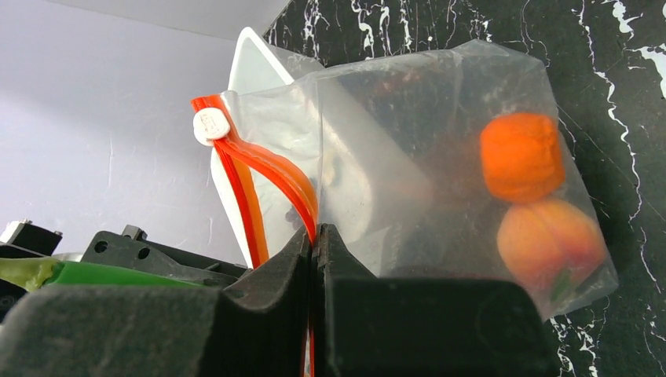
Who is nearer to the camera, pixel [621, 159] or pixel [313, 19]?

Pixel [621, 159].

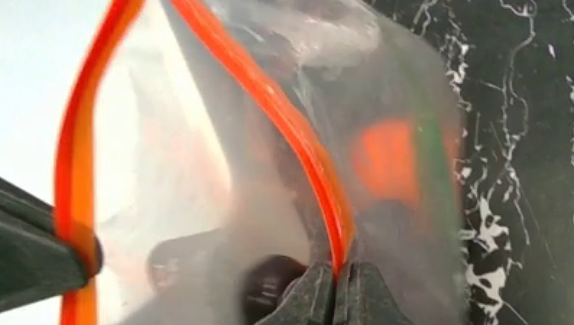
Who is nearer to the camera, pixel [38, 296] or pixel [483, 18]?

Pixel [38, 296].

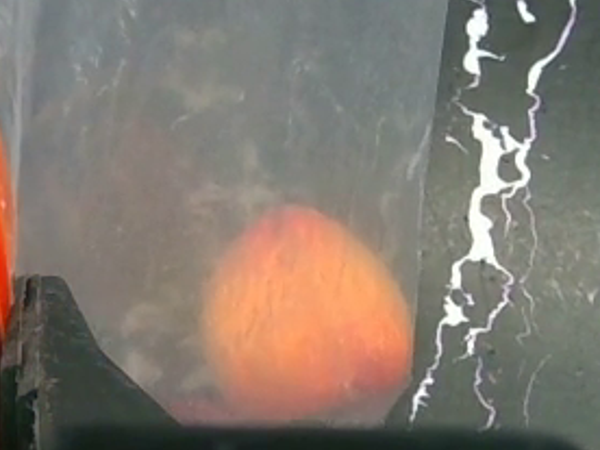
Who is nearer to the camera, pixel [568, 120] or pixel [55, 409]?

Pixel [55, 409].

